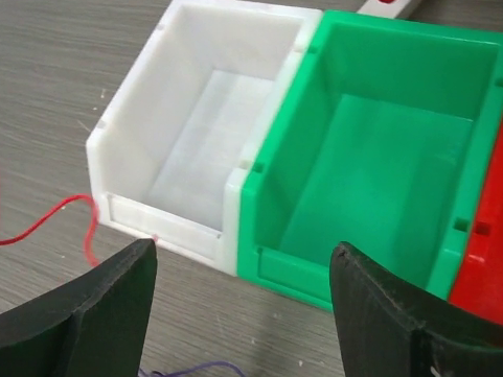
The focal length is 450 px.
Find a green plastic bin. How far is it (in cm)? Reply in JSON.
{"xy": [366, 175], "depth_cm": 32.6}
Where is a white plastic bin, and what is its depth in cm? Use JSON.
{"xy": [181, 128], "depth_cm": 38.5}
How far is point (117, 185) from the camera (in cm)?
33.3
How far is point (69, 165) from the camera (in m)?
0.408
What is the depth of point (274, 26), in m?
0.320
